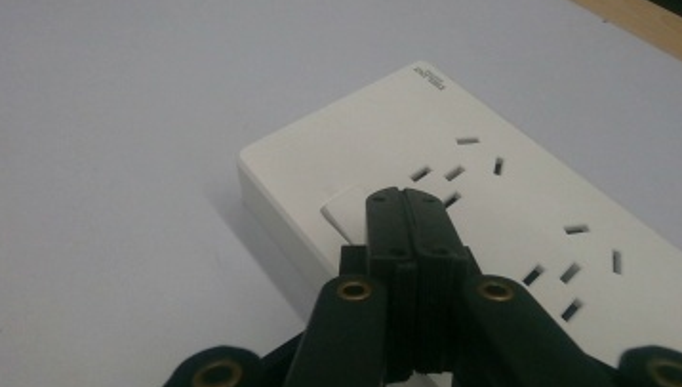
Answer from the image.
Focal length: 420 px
Prompt: Is the surface at (204,58) set back farther from the camera than the raised rocker switch near (347,208)?
Response: Yes.

Prompt: Can you tell me which is farther away, the surface at (328,111) or the surface at (528,117)?
Response: The surface at (528,117).

Prompt: The surface at (178,170) is how far from the raised rocker switch near (347,208)?
Response: 74mm.

Prompt: Quick one: depth of the surface at (671,239)?
Response: 154mm.

